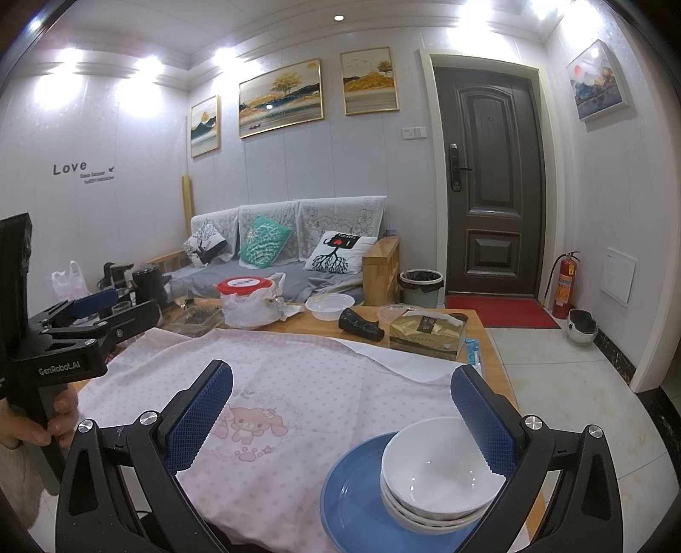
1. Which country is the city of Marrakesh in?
Marrakesh is in Morocco.
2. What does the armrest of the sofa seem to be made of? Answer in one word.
Wood
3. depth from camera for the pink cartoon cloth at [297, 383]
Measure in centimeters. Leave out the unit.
43
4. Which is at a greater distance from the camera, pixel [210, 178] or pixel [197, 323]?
pixel [210, 178]
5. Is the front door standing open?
No, it's closed.
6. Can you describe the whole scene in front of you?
I'm looking at a living room with a table partly covered by a pale pink cloth, where white bowls are stacked on a blue plate. Behind the table is a sofa with patterned cushions under framed landscape pictures. To the right are a dark door, a red mat and a fire extinguisher.
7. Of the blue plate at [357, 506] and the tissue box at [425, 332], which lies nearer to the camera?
blue plate
